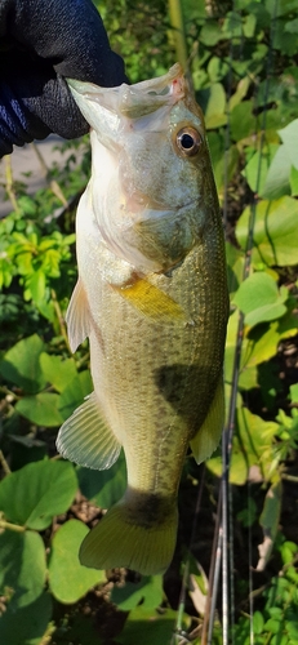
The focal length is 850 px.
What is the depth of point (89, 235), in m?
0.539
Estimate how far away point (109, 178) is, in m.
0.531
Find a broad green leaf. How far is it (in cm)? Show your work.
Location: (70, 564)
Edges: (69, 520), (72, 601)
Size in pixels = √((72 - 69)² + (601 - 520)²) = 81 px
Actual size ≈ 6.5 cm
Depth = focal length · actual size / size in pixels = 850 · 6.5 / 81 = 68.2 cm
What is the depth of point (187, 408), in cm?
55.9
